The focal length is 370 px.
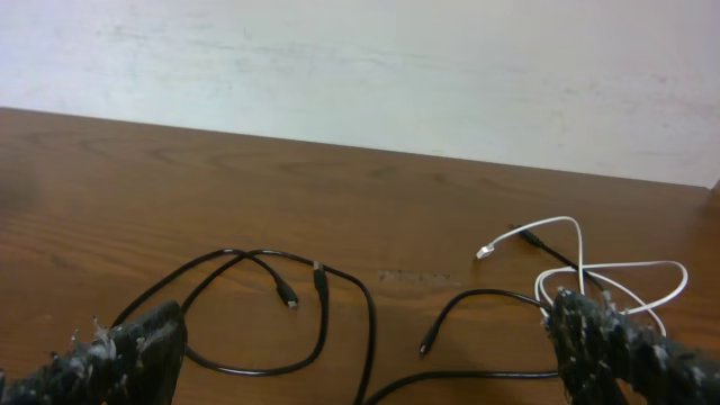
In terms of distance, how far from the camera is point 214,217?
41.6 centimetres

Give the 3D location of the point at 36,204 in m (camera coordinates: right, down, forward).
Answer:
(-0.361, 0.004, 0.407)

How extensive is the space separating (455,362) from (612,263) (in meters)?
0.250

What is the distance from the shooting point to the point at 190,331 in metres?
0.284

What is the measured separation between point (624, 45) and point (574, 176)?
20.1 centimetres

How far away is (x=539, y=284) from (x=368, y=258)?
6.83 inches

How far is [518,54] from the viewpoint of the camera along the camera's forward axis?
520 mm

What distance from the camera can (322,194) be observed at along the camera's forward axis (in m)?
0.481

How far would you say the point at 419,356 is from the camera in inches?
11.15

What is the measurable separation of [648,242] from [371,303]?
37.1 cm

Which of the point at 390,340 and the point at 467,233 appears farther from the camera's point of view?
the point at 467,233

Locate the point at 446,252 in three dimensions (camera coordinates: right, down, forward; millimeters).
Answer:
(97, 56, 398)

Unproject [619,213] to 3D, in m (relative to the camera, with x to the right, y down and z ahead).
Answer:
(0.367, 0.017, 0.505)

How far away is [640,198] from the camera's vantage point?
548mm

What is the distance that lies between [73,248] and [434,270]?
35.6 centimetres

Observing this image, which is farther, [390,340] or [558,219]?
[558,219]

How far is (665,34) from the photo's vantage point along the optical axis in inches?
19.30

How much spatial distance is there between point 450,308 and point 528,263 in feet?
0.403

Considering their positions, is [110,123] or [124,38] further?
[110,123]

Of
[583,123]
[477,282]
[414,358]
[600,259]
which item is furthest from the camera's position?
[583,123]

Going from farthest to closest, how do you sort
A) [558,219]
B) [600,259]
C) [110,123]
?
1. [110,123]
2. [558,219]
3. [600,259]

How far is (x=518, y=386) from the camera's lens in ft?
0.879

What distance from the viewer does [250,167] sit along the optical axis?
525 millimetres
